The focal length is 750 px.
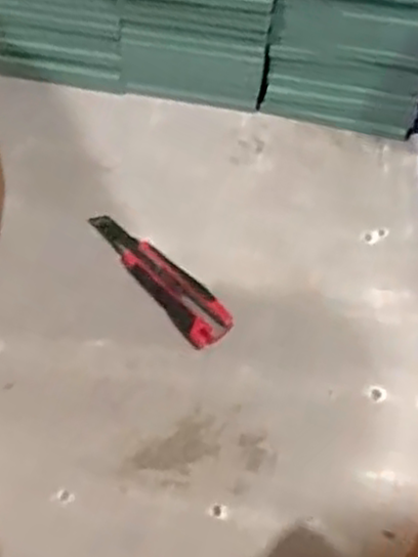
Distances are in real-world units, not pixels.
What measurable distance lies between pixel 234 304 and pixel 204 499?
17.3 cm

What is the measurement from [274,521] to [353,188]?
13.45 inches

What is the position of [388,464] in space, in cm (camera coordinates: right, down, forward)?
(13.2, 13.5, 57.7)

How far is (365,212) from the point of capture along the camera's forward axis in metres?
0.730

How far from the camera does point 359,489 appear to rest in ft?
1.861

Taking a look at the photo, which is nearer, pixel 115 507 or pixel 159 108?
pixel 115 507

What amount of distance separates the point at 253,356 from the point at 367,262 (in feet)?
0.476

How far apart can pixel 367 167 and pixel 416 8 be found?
6.74 inches

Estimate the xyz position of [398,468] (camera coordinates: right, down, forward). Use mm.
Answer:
(138, 137, 574)

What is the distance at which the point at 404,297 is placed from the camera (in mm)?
667

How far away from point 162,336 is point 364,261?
0.200 metres

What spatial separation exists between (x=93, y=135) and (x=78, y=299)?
20.3 centimetres

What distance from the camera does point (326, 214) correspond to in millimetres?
729

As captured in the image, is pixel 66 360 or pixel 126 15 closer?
pixel 66 360

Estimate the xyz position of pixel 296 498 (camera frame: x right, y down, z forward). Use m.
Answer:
(0.062, 0.156, 0.561)

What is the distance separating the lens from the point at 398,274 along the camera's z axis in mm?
681

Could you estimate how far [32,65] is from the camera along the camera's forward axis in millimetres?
847

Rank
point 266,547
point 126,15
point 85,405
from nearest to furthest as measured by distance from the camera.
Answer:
point 266,547 → point 85,405 → point 126,15

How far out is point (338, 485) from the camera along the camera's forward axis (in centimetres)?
56.8

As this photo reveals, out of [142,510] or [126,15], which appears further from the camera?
[126,15]

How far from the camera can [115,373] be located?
0.619 metres

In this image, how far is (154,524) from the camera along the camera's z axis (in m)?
0.548

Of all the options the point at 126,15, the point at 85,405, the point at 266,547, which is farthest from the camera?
the point at 126,15
